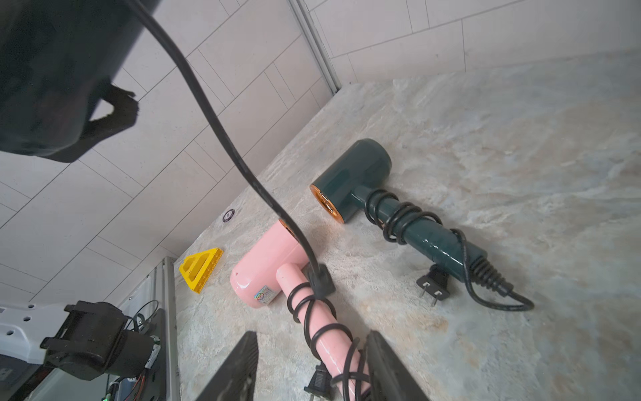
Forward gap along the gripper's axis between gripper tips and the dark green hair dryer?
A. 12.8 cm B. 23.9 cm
B. 23.9 cm
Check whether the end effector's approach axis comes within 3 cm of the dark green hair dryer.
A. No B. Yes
A. No
